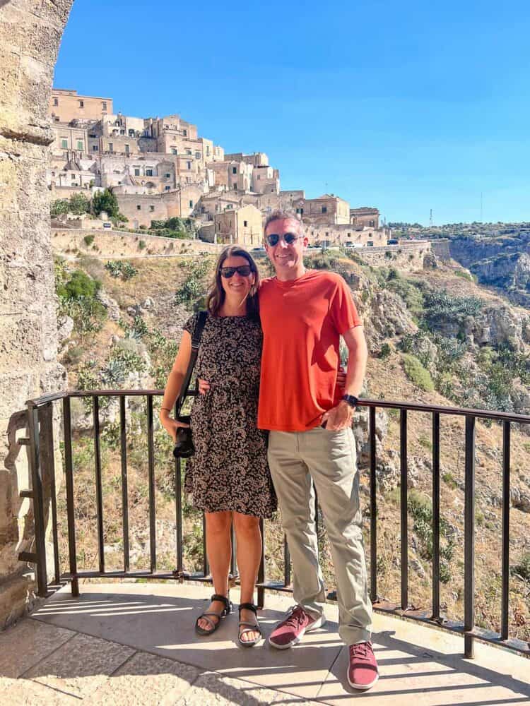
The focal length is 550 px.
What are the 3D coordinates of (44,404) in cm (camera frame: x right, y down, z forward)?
(-106, 24, 264)

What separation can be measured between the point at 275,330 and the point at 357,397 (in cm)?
41

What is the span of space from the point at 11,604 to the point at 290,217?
2174 millimetres

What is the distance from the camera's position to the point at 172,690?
210cm

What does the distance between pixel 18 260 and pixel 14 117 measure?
25.3 inches

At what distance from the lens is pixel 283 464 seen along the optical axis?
226 cm

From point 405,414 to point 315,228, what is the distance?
179 feet

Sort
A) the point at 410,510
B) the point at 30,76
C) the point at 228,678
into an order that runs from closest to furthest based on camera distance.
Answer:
the point at 228,678
the point at 30,76
the point at 410,510

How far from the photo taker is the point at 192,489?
241 cm

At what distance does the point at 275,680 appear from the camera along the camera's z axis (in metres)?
2.16

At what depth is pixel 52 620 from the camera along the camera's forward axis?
8.57 feet

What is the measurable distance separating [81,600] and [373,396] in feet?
78.3

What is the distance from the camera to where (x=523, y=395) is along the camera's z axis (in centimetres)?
3078

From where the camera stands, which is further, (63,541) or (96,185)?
(96,185)

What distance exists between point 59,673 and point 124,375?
52.8 feet

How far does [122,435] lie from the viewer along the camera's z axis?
279 cm

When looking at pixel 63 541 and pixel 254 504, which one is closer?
pixel 254 504

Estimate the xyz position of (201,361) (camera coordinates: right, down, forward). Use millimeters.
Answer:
(-267, 34, 2328)

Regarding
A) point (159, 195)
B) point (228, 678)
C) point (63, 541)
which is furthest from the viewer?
point (159, 195)

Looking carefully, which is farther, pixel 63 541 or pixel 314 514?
pixel 63 541

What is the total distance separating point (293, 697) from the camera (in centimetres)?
206

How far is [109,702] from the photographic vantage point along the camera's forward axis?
2055mm

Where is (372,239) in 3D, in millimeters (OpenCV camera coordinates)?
(11445, -12046, 58656)
